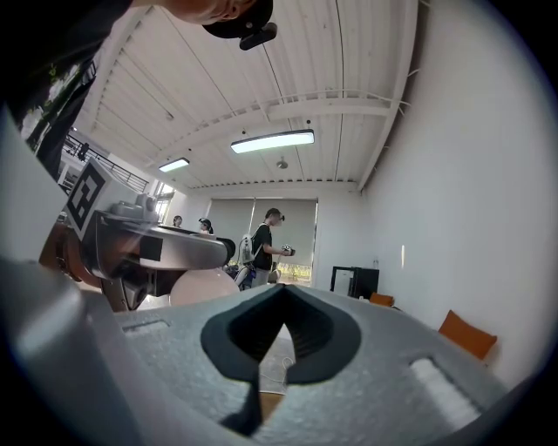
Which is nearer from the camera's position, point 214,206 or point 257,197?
point 257,197

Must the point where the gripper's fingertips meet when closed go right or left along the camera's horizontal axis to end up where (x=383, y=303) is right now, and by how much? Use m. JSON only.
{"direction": "right", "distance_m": 1.352}

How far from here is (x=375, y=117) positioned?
131.7 centimetres

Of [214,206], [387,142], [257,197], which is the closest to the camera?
[387,142]

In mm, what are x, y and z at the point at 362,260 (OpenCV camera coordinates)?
(1870, 875, 2606)

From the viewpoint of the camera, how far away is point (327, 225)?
10.293 ft

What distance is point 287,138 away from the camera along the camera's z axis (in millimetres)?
1641

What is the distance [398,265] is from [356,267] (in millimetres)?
752

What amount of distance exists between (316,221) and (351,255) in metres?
1.237

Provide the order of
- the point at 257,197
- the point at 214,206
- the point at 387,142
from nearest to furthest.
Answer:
the point at 387,142
the point at 257,197
the point at 214,206

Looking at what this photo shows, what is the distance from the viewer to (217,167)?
326.9 centimetres

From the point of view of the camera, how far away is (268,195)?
3977 millimetres

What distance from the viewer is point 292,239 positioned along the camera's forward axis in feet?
11.516

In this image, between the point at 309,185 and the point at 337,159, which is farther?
the point at 309,185

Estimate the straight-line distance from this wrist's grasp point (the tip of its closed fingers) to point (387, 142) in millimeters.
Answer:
2652

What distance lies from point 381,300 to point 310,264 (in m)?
1.932

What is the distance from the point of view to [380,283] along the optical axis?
5.653 feet

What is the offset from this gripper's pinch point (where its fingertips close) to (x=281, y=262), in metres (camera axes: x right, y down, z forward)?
(0.059, 1.046, 3.351)

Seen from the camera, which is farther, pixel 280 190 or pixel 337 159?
pixel 280 190

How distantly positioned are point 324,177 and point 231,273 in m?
3.654

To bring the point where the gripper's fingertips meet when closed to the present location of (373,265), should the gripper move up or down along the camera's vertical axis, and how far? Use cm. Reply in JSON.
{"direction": "down", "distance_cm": 73.5}

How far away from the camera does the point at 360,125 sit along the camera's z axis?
5.064ft

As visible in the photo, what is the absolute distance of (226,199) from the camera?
4.619 m

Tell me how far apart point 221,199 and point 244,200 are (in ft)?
3.519

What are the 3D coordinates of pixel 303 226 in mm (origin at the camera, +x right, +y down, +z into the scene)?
(662, 129, 3487)

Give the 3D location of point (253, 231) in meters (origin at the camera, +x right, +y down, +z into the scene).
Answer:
(-0.795, 0.280, 3.953)

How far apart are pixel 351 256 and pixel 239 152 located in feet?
10.293
